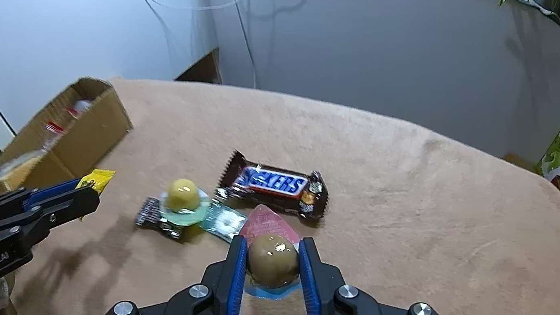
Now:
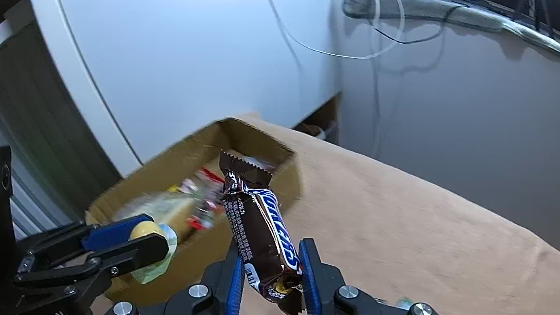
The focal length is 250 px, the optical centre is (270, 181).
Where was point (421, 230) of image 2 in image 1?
[242, 132]
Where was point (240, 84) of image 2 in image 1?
[104, 52]
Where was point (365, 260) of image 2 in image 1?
[176, 170]
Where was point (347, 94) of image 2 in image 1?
[224, 49]
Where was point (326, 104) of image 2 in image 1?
[202, 61]
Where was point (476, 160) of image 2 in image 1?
[364, 88]
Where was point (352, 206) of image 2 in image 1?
[173, 125]
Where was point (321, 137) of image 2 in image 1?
hidden
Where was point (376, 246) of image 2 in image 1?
[189, 155]
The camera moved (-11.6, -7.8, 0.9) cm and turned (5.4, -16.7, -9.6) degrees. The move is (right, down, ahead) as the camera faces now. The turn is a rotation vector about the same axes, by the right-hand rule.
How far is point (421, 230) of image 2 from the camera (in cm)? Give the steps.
Same point in image 1: (242, 132)
Lens distortion: too large to triangulate
Estimated depth ≈ 23.5 cm
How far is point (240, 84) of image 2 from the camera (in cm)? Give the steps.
Same point in image 1: (104, 52)
Lens distortion: too large to triangulate
Estimated depth ≈ 48.2 cm
